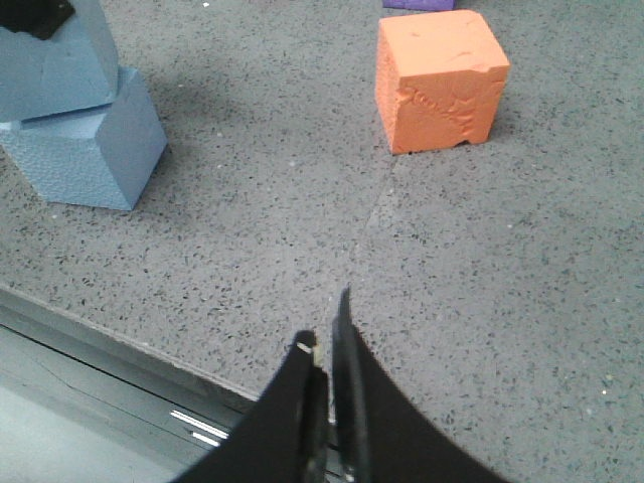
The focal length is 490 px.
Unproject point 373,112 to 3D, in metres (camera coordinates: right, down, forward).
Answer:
(0.038, -0.082, 0.347)

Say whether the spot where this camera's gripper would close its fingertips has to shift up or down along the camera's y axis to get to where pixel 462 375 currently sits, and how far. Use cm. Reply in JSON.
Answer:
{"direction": "down", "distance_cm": 3.6}

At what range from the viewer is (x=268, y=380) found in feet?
0.77

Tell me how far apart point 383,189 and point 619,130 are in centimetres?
16.2

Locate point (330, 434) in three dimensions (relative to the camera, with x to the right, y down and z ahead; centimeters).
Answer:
(0.5, 8.4, 20.4)

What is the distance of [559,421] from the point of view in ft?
0.72

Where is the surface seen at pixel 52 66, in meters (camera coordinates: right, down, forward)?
(-0.127, -0.078, 0.238)

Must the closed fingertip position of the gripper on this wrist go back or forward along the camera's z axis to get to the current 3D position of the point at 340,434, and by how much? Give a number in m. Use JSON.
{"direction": "back", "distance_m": 0.022}

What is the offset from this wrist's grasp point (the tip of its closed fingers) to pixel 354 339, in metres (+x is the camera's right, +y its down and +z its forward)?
(0.005, -0.009, -0.013)

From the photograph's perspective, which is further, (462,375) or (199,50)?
(199,50)

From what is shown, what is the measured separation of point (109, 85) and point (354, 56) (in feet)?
0.65

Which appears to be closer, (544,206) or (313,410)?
(313,410)

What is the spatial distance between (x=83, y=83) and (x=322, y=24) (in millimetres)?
228

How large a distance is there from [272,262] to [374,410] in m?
0.20

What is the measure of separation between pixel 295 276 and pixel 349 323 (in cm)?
13.8

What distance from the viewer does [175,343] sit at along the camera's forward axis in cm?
24.9

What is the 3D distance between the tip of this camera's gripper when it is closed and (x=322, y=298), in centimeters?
14.5

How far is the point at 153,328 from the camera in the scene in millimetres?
255

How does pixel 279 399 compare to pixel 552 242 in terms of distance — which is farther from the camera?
pixel 552 242

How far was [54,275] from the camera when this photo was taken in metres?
0.28

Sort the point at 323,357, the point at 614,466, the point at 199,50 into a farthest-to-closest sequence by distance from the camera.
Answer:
the point at 199,50, the point at 614,466, the point at 323,357

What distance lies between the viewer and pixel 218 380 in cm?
23.7

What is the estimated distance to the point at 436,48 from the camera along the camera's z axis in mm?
287

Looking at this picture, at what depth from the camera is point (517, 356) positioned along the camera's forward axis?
0.780ft

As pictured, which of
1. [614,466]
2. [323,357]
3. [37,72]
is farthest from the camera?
[37,72]

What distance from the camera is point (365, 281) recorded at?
0.27 metres
